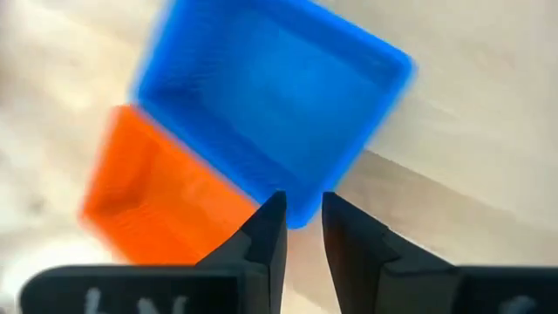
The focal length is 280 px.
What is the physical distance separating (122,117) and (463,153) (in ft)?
0.807

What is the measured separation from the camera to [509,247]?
18.4cm

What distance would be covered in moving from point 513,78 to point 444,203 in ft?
0.291

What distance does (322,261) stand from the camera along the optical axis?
0.238 m

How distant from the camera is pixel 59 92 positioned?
0.339 meters

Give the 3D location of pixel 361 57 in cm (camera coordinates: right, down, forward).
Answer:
(5.5, -6.7, 18.9)

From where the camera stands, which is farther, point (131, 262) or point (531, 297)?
point (131, 262)

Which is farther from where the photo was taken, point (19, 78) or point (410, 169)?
point (19, 78)

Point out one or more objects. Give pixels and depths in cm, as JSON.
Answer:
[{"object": "blue baskets", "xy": [271, 96], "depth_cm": 22.7}, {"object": "orange baskets", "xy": [157, 201], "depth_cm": 27.4}]

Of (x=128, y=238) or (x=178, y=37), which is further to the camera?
(x=128, y=238)

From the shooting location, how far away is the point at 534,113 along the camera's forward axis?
0.169 m

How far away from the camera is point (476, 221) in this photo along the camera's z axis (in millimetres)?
189

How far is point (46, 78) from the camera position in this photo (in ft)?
1.134

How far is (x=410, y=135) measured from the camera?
0.197 meters

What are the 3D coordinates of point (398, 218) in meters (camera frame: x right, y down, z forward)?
(0.088, 0.046, 0.209)

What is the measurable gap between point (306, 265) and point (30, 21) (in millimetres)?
429

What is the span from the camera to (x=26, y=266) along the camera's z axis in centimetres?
43.1

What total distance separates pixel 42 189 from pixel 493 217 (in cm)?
51.0
